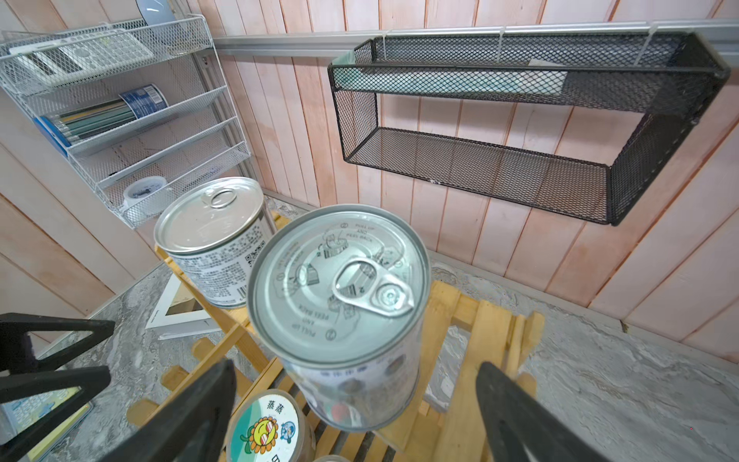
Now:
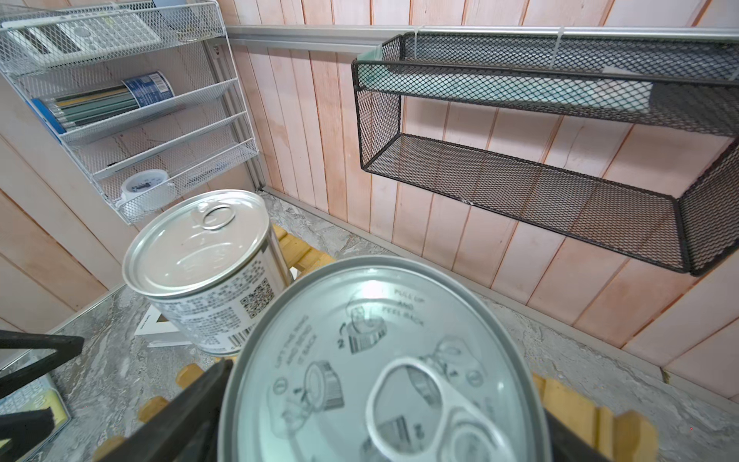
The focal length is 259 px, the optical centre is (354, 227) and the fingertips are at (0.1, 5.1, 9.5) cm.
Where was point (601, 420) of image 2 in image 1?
[516, 323]
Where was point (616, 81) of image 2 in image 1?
[534, 72]
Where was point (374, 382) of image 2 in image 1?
[338, 269]
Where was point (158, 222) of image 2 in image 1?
[175, 205]
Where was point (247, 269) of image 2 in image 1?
[249, 232]
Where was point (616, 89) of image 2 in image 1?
[536, 78]
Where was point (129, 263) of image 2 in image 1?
[157, 233]
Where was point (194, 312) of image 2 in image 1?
[211, 266]
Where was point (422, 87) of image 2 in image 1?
[388, 85]
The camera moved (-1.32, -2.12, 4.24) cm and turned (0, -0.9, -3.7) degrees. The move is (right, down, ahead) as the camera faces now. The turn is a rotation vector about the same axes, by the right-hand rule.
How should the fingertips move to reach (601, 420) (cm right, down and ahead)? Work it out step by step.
Same point in image 1: (516, 323)
Lens distortion: small
With the camera's turn undone = (516, 323) rotated by (0, 0.9, 3.7) degrees = (515, 334)
Parallax in x = 515 - 601 = -86 px
Pixels from centre = 515 - 354 = 161 px
Depth = (focal length × move right - pixels from centre × move ahead) / parallax = (259 × (-1.32) - 161 × 4.24) / (-86) = (-341.88 - 682.64) / (-86) = -1024.52 / (-86) = 11.9 cm
Right of the camera ≈ 11.4 cm
Down from the camera ≈ 8.3 cm
From the fingertips = (right, down, depth) - fingertips = (11.4, 8.3, 11.9) - (0.1, 5.1, 9.5) = (11.3, 3.2, 2.4) cm
Is that point where the fingertips would close? no
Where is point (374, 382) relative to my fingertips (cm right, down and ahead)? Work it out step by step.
Same point in image 1: (338, 269)
Lens distortion: small
With the camera's turn undone = (338, 269) rotated by (0, 0.9, 3.7) degrees = (339, 268)
Parallax in y = 268 - 382 = -114 px
Pixels from centre = 268 - 227 = 41 px
Depth = (focal length × move down - pixels from centre × move ahead) / parallax = (259 × (-2.12) - 41 × 4.24) / (-114) = (-549.08 - 173.84) / (-114) = -722.92 / (-114) = 6.3 cm
Right of the camera ≈ 0.5 cm
Down from the camera ≈ 3.5 cm
From the fingertips = (right, down, depth) - fingertips = (0.5, 3.5, 6.3) - (0.1, 5.1, 9.5) = (0.4, -1.6, -3.2) cm
Is that point where the fingertips would close? no
